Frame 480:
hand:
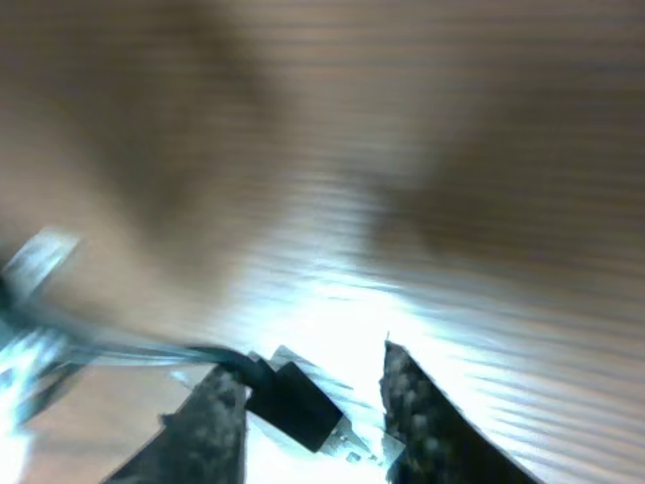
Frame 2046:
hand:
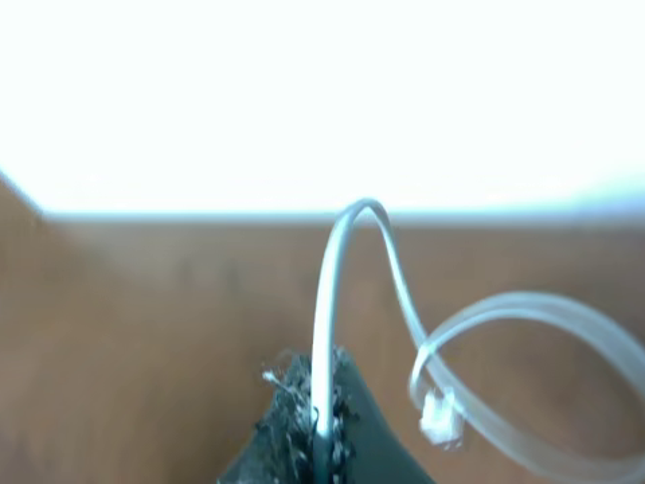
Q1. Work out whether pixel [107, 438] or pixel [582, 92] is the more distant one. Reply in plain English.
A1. That's pixel [107, 438].

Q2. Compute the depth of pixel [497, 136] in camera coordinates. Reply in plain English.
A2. Roughly 14.2 inches from the viewpoint.

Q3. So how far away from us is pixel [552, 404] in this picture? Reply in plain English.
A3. Roughly 11.4 inches.

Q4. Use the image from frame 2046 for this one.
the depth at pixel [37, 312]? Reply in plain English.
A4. Maybe 23.8 inches.

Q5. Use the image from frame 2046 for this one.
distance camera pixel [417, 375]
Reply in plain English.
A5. Approximately 13.3 inches.

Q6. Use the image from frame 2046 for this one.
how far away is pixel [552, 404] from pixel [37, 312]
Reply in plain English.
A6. My estimate is 25.1 inches.

